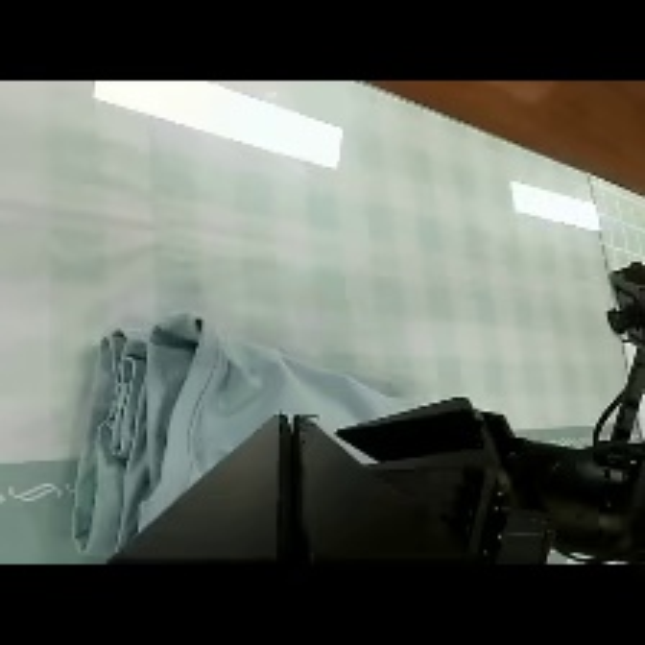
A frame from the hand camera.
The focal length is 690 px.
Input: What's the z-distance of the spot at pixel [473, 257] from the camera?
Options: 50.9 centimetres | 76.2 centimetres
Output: 76.2 centimetres
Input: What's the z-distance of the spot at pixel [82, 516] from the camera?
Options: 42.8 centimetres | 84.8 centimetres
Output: 42.8 centimetres
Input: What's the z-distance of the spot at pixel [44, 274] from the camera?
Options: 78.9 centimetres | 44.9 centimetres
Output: 44.9 centimetres
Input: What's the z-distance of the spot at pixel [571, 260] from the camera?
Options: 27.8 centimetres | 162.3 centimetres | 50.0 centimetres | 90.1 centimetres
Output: 90.1 centimetres
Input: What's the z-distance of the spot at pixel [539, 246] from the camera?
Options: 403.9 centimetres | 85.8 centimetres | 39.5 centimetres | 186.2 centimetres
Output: 85.8 centimetres
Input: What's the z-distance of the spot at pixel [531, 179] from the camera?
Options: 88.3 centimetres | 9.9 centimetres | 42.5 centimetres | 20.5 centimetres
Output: 88.3 centimetres
